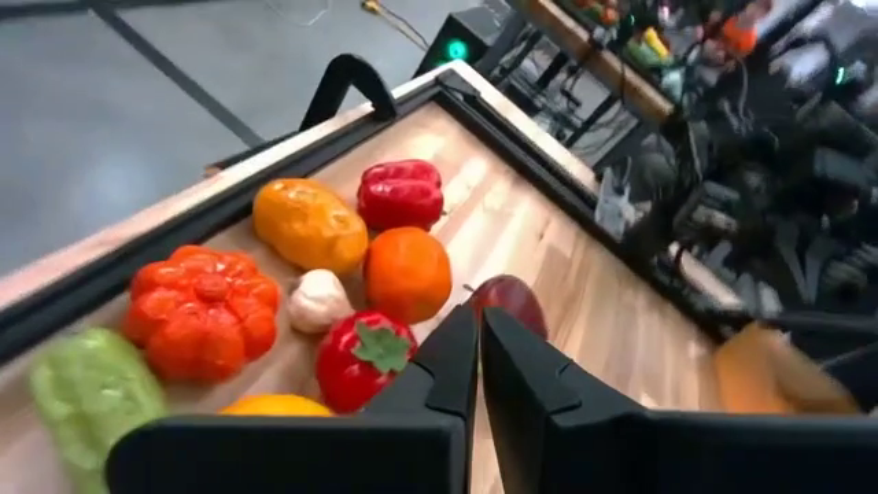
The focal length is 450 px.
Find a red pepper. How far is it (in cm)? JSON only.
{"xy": [401, 199], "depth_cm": 38.5}
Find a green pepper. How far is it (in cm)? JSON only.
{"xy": [96, 390], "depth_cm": 20.1}
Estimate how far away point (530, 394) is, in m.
0.066
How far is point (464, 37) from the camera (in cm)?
198.8
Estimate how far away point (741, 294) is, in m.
0.749
